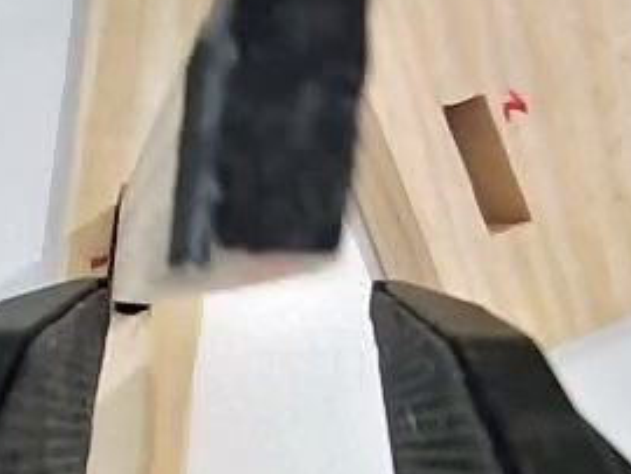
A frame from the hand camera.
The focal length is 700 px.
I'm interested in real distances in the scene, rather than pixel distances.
Can you measure pixel (1, 435) to pixel (410, 328)? No need to be exact. 5 cm
Need the camera-distance difference: pixel (564, 71) minus pixel (232, 208). No need to be exact. 12 cm
Estimate the distance between the camera and pixel (1, 435). No need to be exact. 6 cm
I'm trying to tell which is farther from the camera, pixel (410, 328) or pixel (421, 157). pixel (421, 157)
If I'm looking through this camera, how far away is pixel (414, 10)? No need to be exact. 19 cm
Straight-line distance, pixel (414, 10) to pixel (564, 71)? No need to be exact. 4 cm
